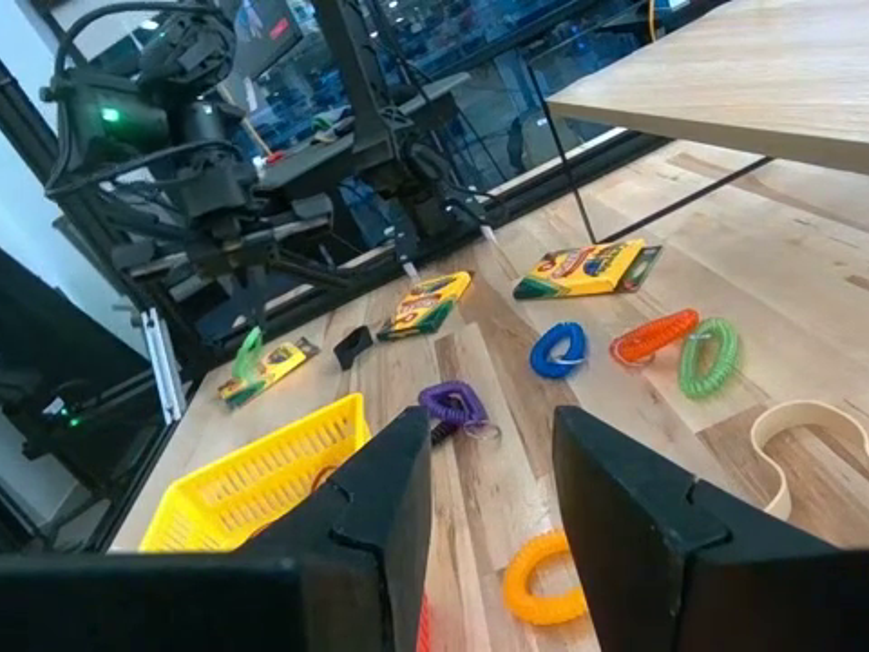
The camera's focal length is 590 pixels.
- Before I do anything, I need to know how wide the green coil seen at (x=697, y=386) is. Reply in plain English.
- My estimate is 31 millimeters.
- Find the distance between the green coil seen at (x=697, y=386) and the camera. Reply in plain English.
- Depth: 328 millimeters.
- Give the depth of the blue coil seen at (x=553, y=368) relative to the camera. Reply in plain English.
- 406 millimeters.
